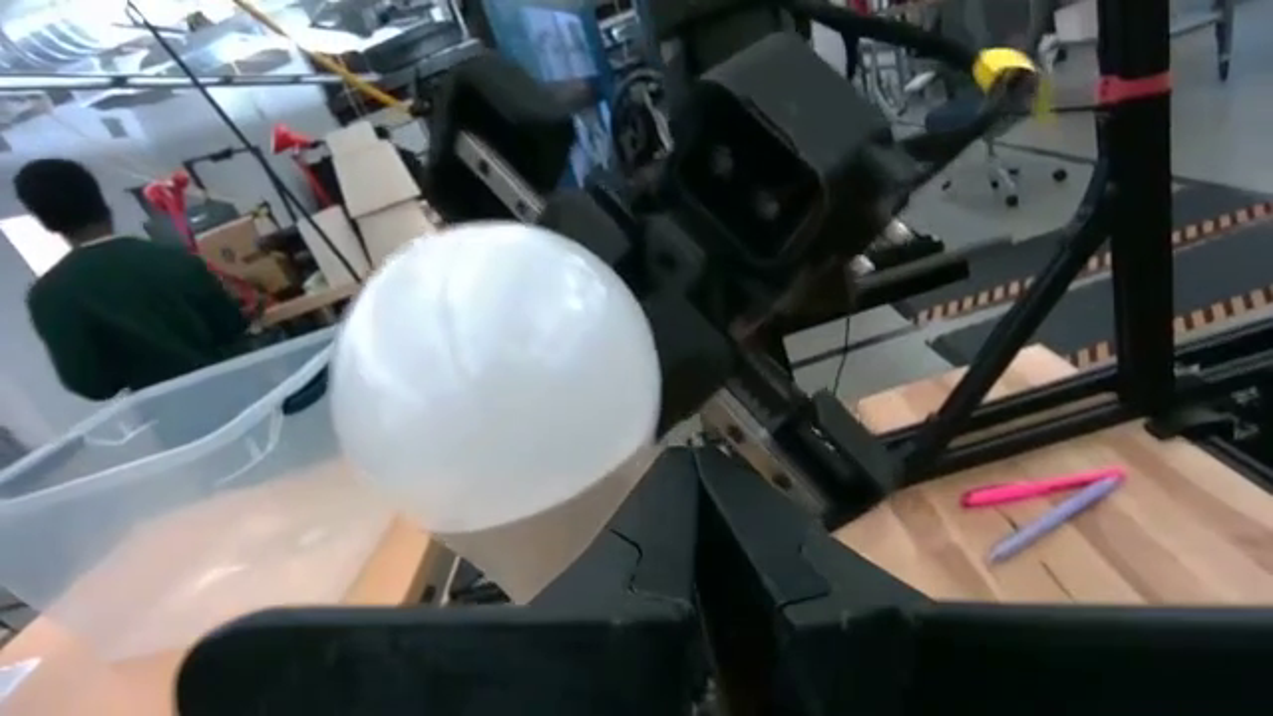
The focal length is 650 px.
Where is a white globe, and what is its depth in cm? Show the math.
Pixel: (498, 380)
Edges: (440, 233), (540, 512)
Size in pixels = √((540 - 440)² + (512 - 233)²) = 296 px
Physical size ≈ 6.5 cm
Distance from the camera = focal length × physical size / size in pixels = 650 × 6.5 / 296 = 14.3 cm
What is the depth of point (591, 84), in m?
1.124
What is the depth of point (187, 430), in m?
0.938
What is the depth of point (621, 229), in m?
0.211
